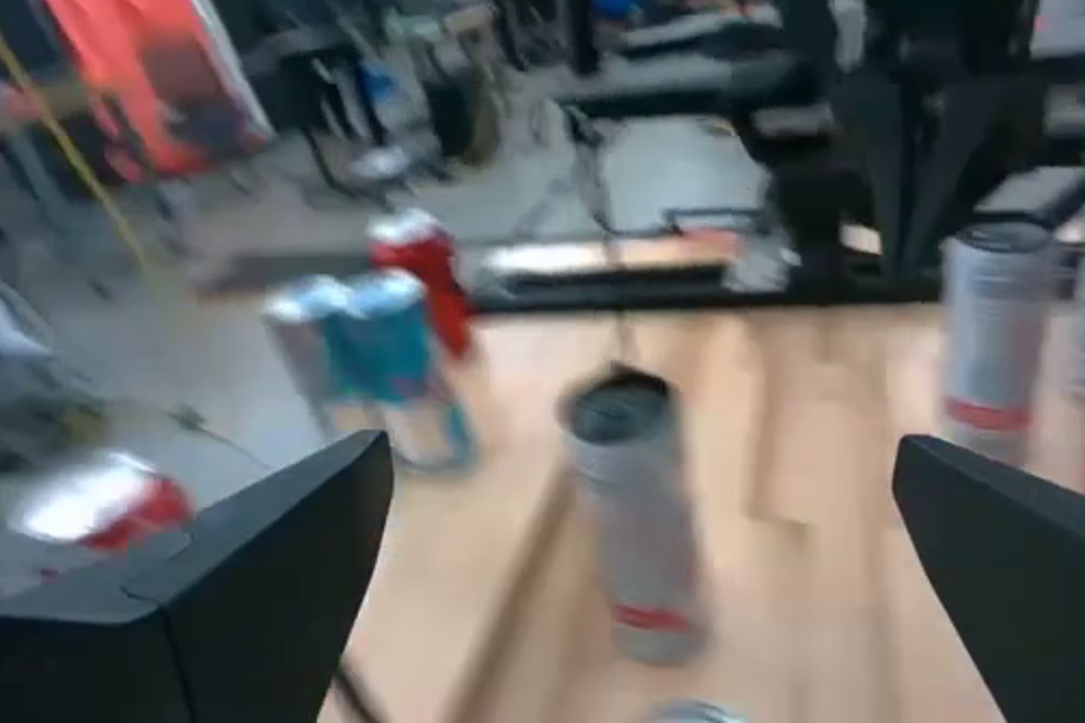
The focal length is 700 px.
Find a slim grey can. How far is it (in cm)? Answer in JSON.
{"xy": [626, 512], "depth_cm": 32.5}
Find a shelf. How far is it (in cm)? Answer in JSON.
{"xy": [598, 266], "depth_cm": 81.5}
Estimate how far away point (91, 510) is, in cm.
31.0
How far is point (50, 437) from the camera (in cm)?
256.5
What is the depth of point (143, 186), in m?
4.29
